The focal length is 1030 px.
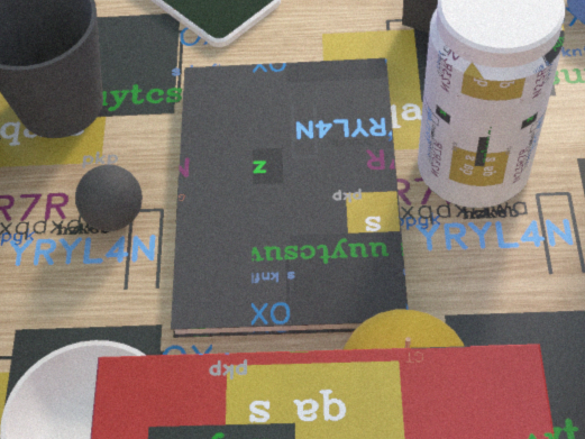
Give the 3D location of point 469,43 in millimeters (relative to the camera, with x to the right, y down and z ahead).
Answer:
(93, -93, 546)

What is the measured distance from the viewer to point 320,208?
0.655 meters

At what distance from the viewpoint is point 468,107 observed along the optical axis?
1.901 ft

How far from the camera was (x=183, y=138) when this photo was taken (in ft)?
2.268

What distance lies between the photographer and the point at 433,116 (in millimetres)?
610

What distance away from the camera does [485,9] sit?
1.828ft

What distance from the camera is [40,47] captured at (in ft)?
2.367

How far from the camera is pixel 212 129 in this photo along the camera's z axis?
0.694m

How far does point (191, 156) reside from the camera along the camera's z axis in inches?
26.88

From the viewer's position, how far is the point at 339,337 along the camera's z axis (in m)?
0.617
